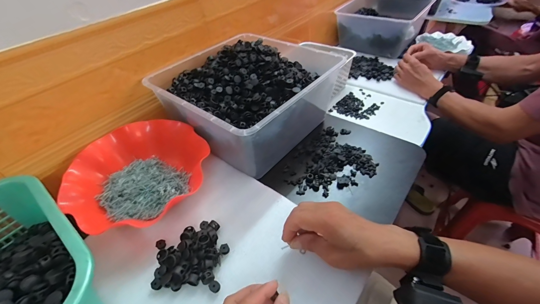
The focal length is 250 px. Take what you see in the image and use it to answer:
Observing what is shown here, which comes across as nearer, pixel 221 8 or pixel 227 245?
pixel 227 245

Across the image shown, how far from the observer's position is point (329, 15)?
985 millimetres

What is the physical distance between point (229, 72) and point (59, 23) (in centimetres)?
91.0

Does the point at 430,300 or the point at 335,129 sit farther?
the point at 335,129

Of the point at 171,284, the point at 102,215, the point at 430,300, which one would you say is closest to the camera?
the point at 430,300

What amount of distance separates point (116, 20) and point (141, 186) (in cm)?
29.2

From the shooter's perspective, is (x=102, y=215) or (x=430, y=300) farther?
(x=102, y=215)

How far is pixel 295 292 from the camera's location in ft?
1.076

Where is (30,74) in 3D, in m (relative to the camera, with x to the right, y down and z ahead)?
(-0.364, -0.118, 0.386)

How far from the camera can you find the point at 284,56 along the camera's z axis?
1.961 ft

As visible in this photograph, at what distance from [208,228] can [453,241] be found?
332 mm

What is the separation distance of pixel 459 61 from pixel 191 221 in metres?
1.012

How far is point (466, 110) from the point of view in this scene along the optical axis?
0.687 meters

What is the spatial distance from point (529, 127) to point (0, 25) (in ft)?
5.162

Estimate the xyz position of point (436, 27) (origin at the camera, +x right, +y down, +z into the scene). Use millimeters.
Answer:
(855, -642, 1306)

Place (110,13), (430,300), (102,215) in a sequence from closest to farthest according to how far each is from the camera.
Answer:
(430,300)
(102,215)
(110,13)

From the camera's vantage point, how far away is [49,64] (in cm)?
39.7

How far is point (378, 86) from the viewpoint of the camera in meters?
0.887

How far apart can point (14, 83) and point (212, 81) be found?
0.302m

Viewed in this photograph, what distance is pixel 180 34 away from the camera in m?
0.545

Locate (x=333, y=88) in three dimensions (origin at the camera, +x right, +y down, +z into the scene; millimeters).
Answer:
(207, -206, 831)

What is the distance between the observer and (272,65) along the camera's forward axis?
1.807ft

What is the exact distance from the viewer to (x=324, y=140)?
1.769ft
